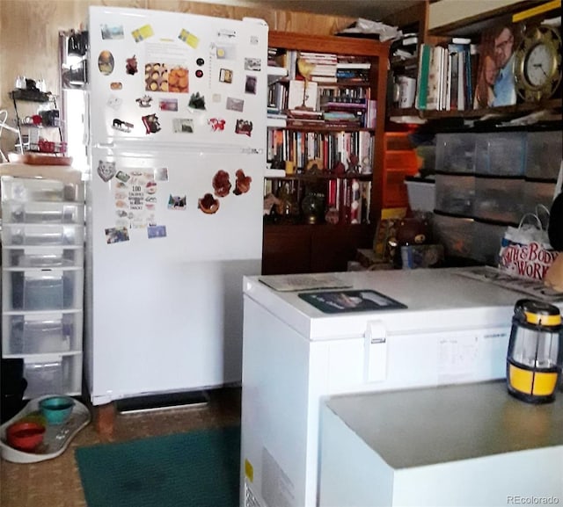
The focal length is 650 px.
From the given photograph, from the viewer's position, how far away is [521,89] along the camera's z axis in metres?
2.42

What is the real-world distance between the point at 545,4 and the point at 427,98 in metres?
0.79

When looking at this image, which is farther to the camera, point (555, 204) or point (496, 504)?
point (555, 204)

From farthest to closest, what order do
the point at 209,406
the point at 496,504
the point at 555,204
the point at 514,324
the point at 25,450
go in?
1. the point at 209,406
2. the point at 25,450
3. the point at 555,204
4. the point at 514,324
5. the point at 496,504

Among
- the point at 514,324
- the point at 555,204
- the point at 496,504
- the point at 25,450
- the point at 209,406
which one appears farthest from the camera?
the point at 209,406

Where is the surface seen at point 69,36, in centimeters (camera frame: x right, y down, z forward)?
(-92, -95, 281)

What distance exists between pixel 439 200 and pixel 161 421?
5.14 ft

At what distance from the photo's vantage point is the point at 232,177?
2.65 metres

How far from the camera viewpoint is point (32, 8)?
3.19 m

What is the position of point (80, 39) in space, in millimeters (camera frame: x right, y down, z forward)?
(-836, -893, 2686)

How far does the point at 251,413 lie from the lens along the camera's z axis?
1731 millimetres

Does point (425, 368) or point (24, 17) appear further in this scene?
point (24, 17)

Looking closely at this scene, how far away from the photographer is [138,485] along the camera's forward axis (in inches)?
86.4

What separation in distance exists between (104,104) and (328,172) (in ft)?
4.61

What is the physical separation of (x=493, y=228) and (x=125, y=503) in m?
1.71

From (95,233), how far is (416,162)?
1.90 meters

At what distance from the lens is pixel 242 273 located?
273 centimetres

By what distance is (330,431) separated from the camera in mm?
1315

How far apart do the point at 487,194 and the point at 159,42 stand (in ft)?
4.72

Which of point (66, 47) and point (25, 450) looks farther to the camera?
point (66, 47)

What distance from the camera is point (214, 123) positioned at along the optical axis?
8.47 feet

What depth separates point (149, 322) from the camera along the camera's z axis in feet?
8.53

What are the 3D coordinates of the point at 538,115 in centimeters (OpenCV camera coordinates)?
(95, -51, 238)
